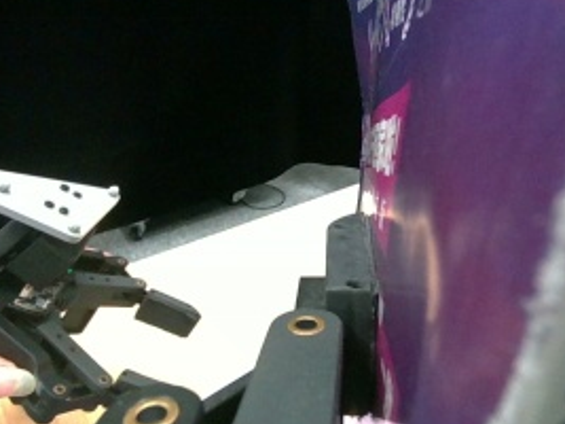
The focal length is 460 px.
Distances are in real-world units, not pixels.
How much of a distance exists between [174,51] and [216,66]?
0.140 meters

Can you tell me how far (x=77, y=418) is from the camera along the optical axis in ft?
1.108

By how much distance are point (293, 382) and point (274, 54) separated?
1.576m

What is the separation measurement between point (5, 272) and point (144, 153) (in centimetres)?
126.9

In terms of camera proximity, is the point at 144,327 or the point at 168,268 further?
the point at 168,268

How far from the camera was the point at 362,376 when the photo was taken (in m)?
0.092

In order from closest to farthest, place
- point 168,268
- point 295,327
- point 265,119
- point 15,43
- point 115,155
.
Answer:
point 295,327
point 168,268
point 15,43
point 115,155
point 265,119

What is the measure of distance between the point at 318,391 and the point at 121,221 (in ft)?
5.142

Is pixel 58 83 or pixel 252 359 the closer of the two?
pixel 252 359

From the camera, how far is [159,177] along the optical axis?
1.543m

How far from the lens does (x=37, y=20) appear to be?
3.806 ft

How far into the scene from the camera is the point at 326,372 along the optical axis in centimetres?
6.7

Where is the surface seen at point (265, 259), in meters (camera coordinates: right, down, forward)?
(-0.016, 0.049, 0.480)

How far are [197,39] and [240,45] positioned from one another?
0.461 feet

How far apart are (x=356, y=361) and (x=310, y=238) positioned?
41.8 centimetres

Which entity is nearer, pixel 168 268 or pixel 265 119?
pixel 168 268

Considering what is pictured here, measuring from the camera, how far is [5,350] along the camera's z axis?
0.238 m

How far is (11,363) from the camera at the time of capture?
0.779 ft

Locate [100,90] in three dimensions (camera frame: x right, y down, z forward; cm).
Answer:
(-47.8, -32.4, 130.9)

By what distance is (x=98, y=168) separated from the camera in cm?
141.3

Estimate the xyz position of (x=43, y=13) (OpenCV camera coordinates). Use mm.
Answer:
(-549, -460, 1160)

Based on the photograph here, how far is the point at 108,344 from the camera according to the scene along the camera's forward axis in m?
0.397

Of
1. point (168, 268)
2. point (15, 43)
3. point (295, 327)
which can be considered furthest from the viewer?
point (15, 43)
